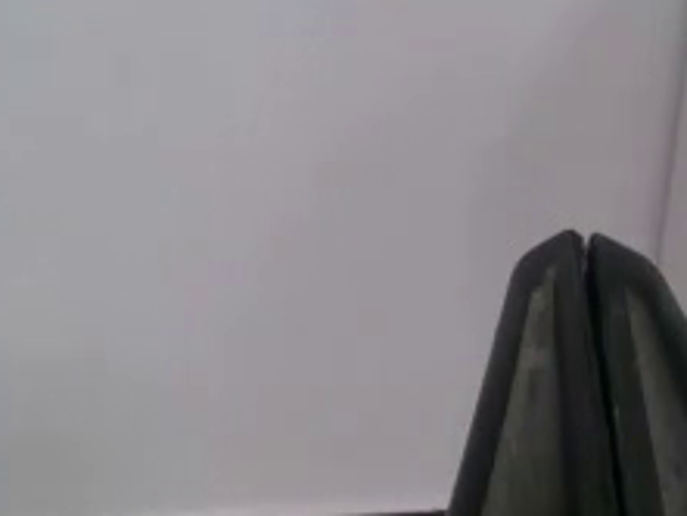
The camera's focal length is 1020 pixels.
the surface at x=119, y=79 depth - 67.3 cm
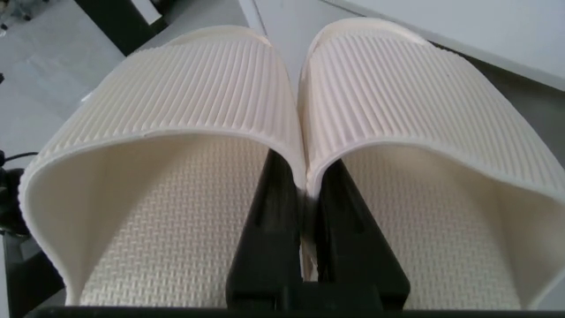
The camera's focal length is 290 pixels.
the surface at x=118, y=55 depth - 192.5 cm
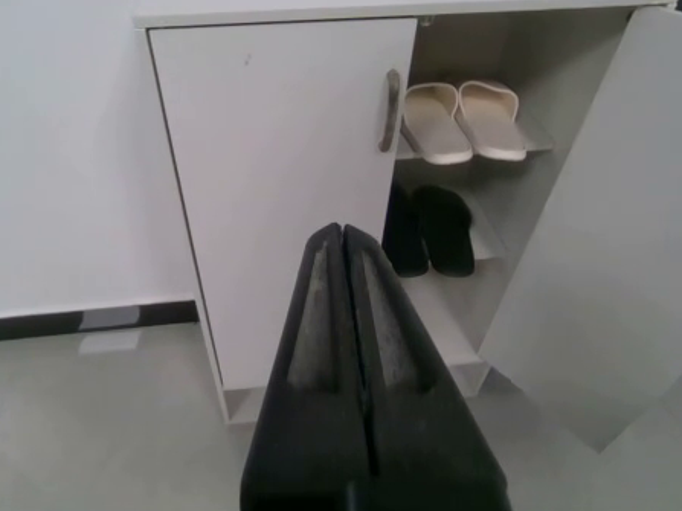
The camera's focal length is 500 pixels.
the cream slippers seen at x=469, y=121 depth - 68.4 cm
